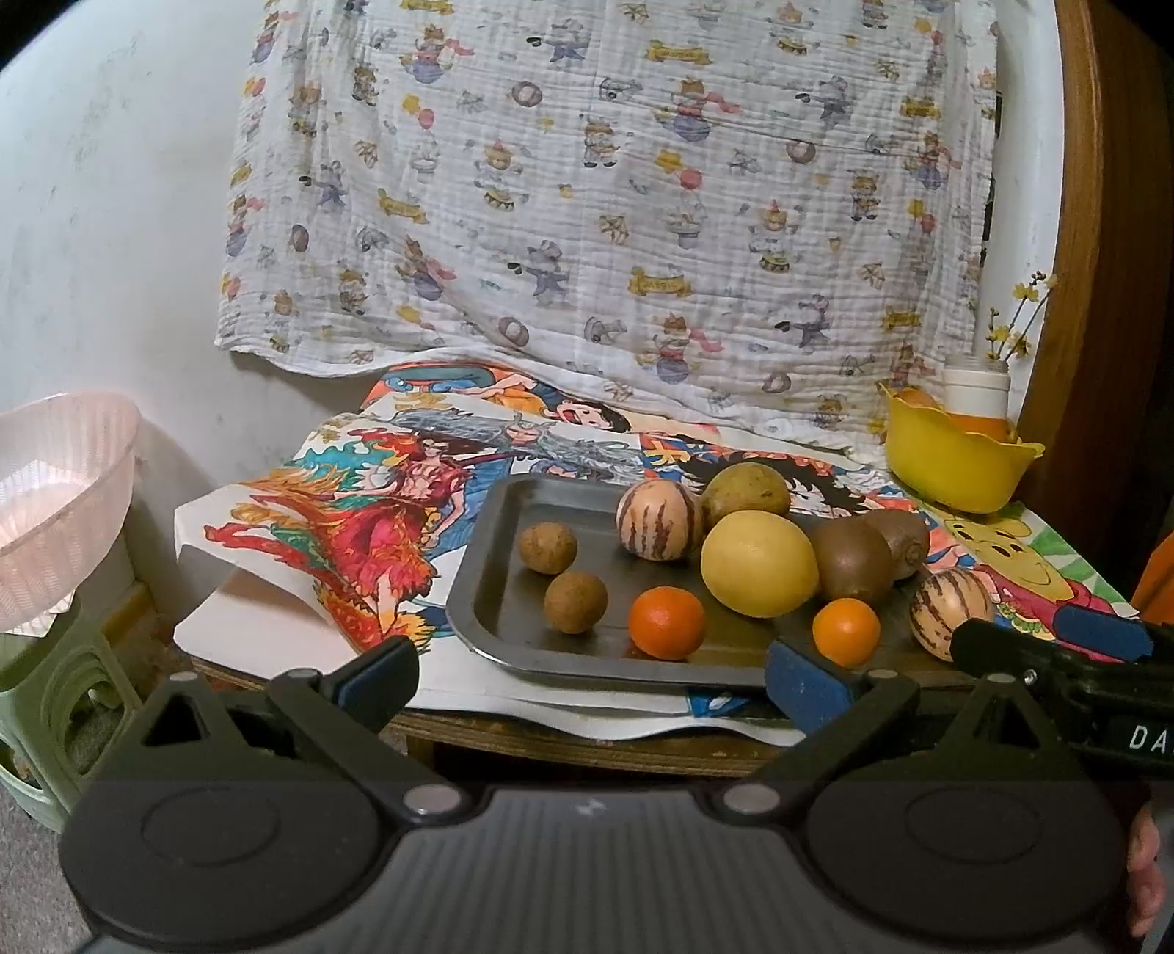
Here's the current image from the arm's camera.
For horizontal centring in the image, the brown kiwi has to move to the left.
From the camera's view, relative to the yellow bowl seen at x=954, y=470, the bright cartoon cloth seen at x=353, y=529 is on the left.
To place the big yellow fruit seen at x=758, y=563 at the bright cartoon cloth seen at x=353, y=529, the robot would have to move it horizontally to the left in the image.
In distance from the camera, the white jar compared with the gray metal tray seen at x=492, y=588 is farther.
